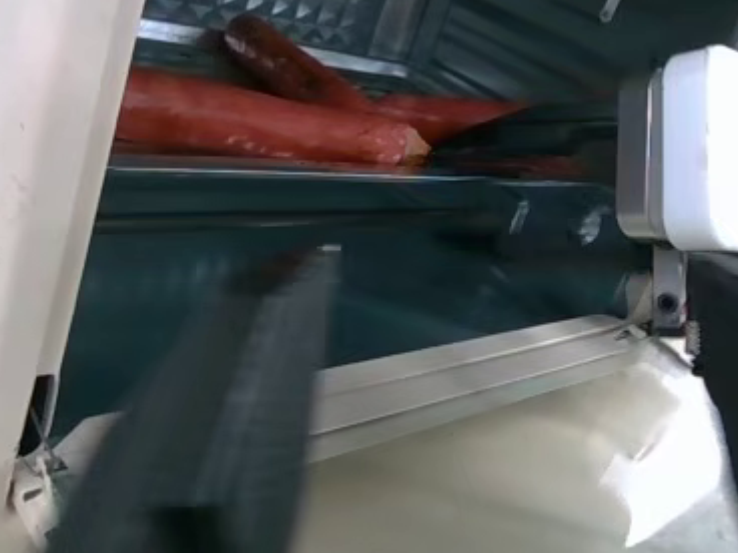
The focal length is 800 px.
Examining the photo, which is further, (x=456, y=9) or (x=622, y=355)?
(x=456, y=9)

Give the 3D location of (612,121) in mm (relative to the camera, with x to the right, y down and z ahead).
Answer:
(70, -45, 221)

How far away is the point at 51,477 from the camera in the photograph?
6.77 inches

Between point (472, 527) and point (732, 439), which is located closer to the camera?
point (732, 439)

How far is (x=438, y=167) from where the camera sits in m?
0.279

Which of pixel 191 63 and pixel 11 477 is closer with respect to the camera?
pixel 11 477

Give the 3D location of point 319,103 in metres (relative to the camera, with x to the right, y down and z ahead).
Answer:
(-0.018, -0.065, 0.294)

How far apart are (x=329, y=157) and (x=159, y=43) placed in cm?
15.0

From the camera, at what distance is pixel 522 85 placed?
447 mm

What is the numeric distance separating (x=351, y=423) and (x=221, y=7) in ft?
0.804

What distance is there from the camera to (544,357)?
286mm

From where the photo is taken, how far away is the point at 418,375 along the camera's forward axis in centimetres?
24.9

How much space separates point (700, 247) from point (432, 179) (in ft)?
0.284

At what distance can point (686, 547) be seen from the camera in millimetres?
271

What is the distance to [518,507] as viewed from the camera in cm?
26.3

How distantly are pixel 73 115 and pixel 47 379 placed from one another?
5.8 cm

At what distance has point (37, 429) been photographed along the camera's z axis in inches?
6.75

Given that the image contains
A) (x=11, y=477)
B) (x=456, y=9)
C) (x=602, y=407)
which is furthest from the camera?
(x=456, y=9)

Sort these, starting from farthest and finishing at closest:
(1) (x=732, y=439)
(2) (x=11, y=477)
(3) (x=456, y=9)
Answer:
(3) (x=456, y=9) → (2) (x=11, y=477) → (1) (x=732, y=439)

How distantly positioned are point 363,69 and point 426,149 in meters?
0.207

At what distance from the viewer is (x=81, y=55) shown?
130mm

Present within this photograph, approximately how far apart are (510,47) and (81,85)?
1.152 feet

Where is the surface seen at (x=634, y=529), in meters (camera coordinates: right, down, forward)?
(0.092, 0.088, 0.271)
